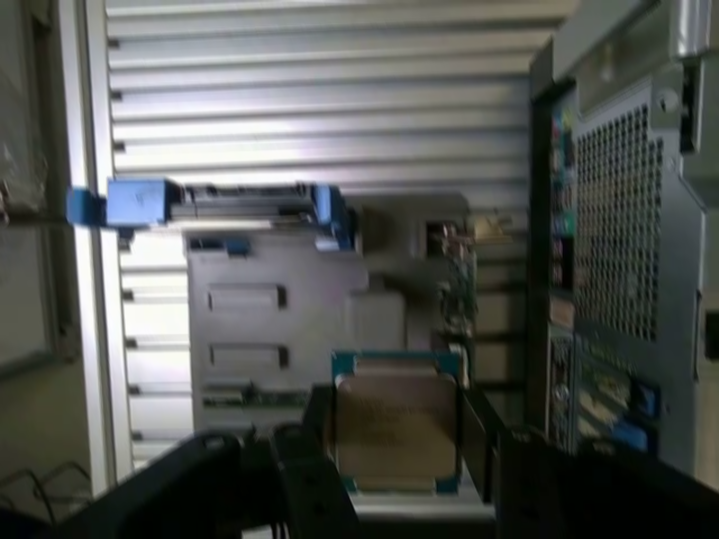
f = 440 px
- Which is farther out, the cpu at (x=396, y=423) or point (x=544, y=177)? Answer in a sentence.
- Out of the cpu at (x=396, y=423) and point (x=544, y=177), the one further from the camera is point (x=544, y=177).
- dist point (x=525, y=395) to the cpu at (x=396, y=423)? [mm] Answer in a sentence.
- The straight-line distance between point (x=525, y=395) and the cpu at (x=396, y=423) is 230 millimeters.
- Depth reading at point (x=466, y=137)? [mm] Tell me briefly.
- Point (x=466, y=137) lies at roughly 337 millimeters from the camera.
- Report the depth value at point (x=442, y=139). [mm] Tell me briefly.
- From the lens, point (x=442, y=139) is about 338 millimeters away.
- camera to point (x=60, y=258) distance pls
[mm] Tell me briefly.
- From the lens, point (x=60, y=258) is about 1198 millimeters away.
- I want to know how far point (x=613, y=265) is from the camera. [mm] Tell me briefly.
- Along the camera's viewing axis, point (x=613, y=265) is 236 millimeters out.
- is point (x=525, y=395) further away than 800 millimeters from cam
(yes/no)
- no
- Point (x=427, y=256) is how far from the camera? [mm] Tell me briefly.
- Looking through the camera, point (x=427, y=256) is about 304 millimeters away.
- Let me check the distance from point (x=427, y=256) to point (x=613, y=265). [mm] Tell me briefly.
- The distance from point (x=427, y=256) to point (x=613, y=265) is 113 millimeters.
